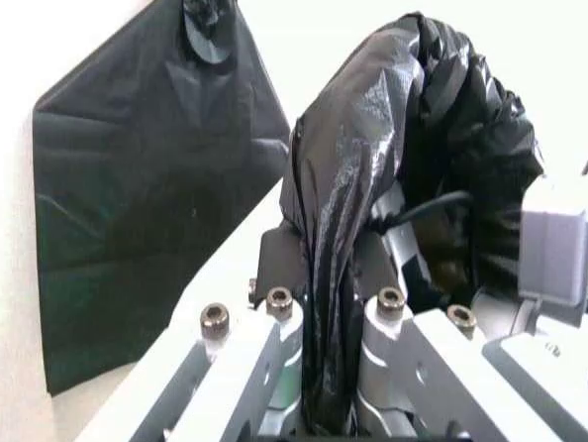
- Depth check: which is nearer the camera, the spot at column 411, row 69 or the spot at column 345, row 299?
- The spot at column 345, row 299.
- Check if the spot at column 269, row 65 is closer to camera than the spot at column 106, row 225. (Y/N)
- N.
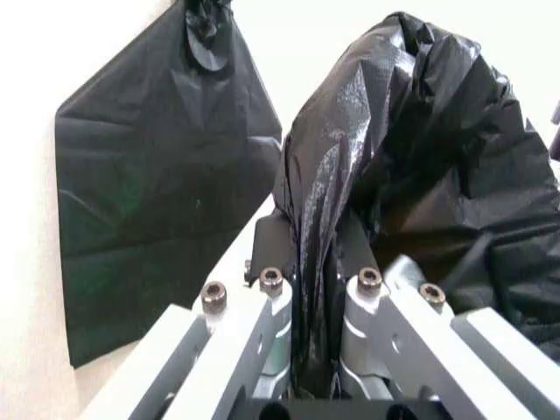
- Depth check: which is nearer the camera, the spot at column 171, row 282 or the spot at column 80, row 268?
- The spot at column 80, row 268.
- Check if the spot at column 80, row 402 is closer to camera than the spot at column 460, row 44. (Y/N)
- N.
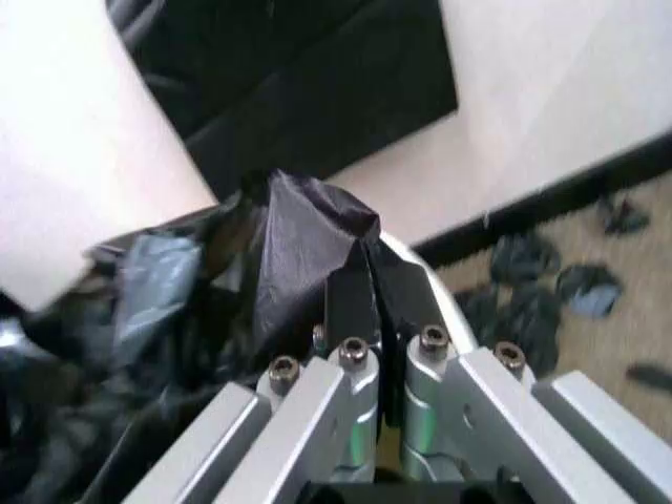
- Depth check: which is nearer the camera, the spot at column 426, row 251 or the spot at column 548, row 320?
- The spot at column 548, row 320.
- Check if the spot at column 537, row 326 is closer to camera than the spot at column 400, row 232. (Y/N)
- Y.
